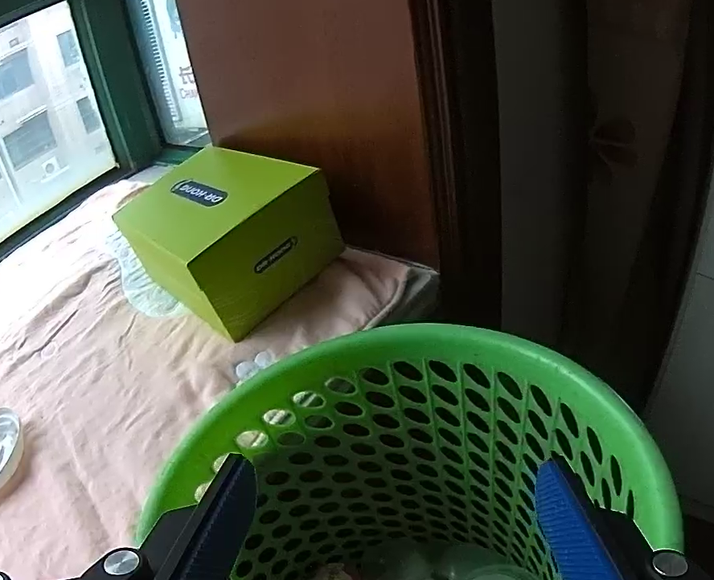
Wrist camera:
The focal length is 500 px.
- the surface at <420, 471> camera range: 14.5 in
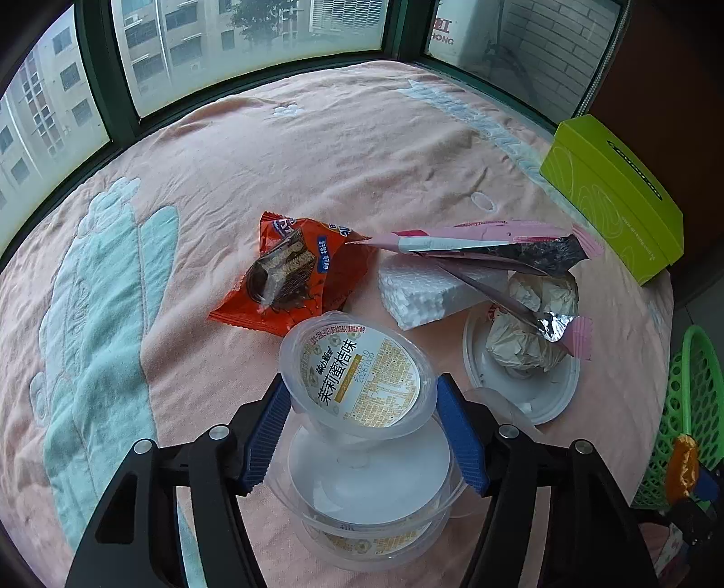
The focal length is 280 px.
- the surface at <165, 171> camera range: 9.0 in
